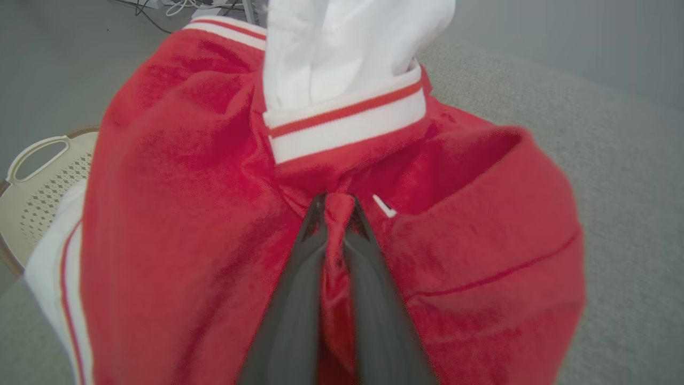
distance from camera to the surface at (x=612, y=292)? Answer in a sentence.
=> From the viewpoint of this photo, the surface at (x=612, y=292) is 4.7 in away.
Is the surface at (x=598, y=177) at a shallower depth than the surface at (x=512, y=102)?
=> Yes
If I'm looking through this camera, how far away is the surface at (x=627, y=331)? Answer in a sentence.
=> Along the camera's viewing axis, the surface at (x=627, y=331) is 4.3 in out.
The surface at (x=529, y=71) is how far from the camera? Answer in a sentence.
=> Looking through the camera, the surface at (x=529, y=71) is about 8.8 in away.
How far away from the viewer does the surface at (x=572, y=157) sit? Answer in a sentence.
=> The distance from the camera to the surface at (x=572, y=157) is 6.5 in.
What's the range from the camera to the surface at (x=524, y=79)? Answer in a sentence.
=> Along the camera's viewing axis, the surface at (x=524, y=79) is 8.5 in out.
